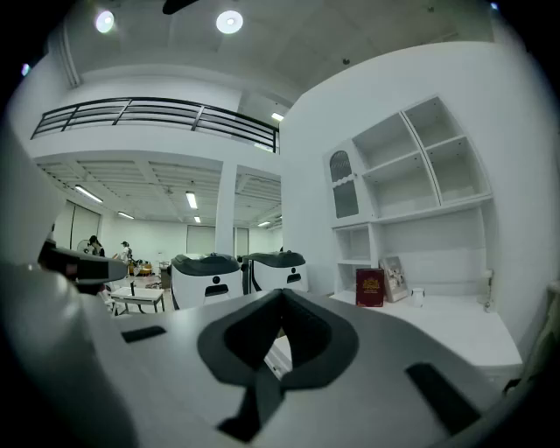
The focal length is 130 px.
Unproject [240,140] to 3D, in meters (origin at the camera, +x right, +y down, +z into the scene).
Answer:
(-0.846, -1.648, 2.303)

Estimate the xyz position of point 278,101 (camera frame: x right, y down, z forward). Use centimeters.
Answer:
(-12.0, -349.6, 300.3)

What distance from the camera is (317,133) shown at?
59.49 inches

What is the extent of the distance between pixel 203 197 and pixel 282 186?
8.780 feet

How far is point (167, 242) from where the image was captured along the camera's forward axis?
4702 mm

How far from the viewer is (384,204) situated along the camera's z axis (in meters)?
0.86

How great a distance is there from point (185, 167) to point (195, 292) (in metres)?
2.52

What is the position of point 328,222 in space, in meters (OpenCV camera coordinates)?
(0.480, -0.007, 1.342)

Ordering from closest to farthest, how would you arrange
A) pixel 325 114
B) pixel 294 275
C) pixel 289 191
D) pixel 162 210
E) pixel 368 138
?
pixel 368 138 → pixel 294 275 → pixel 325 114 → pixel 289 191 → pixel 162 210

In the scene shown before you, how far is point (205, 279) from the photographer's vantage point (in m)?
0.78

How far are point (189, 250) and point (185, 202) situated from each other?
2431 mm

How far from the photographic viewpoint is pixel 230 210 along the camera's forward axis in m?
1.76

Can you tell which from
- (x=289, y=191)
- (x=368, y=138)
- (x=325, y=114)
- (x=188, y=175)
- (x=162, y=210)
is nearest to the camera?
(x=368, y=138)

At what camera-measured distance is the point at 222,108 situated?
2.19 m

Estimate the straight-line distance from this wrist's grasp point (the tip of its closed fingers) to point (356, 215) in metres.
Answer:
0.87

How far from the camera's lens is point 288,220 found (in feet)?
6.65

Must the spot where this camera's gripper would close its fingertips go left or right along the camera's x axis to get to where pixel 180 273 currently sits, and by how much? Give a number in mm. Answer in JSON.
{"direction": "left", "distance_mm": 686}

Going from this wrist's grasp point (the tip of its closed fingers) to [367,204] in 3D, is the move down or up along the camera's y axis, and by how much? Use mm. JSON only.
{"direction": "up", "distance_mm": 175}

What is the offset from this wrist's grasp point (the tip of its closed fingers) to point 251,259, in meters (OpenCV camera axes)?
(-0.315, 0.319, 1.207)

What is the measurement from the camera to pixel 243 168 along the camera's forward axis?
2.02 meters

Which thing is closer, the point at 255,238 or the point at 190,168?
the point at 190,168

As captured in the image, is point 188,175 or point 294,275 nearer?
point 294,275

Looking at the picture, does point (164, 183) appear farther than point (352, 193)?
Yes

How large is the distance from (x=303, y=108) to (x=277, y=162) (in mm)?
1053

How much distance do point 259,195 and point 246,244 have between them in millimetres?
2492

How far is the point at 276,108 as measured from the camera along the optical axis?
3.21 metres

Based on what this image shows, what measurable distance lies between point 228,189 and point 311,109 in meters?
1.74
